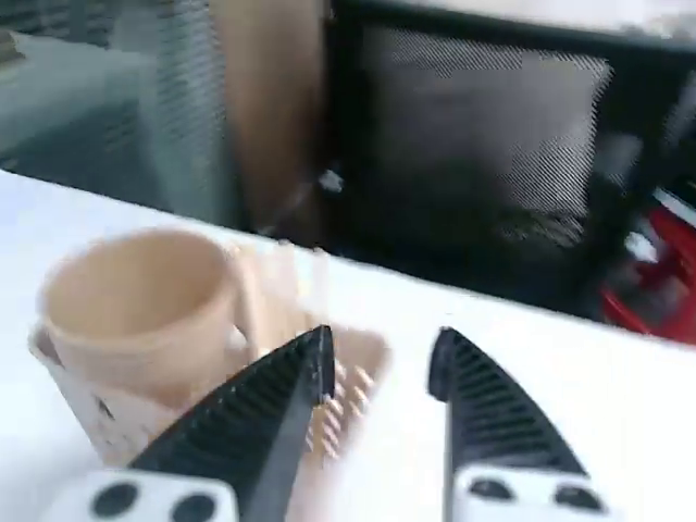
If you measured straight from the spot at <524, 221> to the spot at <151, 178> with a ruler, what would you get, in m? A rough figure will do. 0.73 metres.
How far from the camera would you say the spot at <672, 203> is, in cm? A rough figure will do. 123 centimetres.
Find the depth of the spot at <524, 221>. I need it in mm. 755 millimetres.
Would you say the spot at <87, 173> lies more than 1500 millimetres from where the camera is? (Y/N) N.
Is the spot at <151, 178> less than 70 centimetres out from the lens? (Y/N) N.
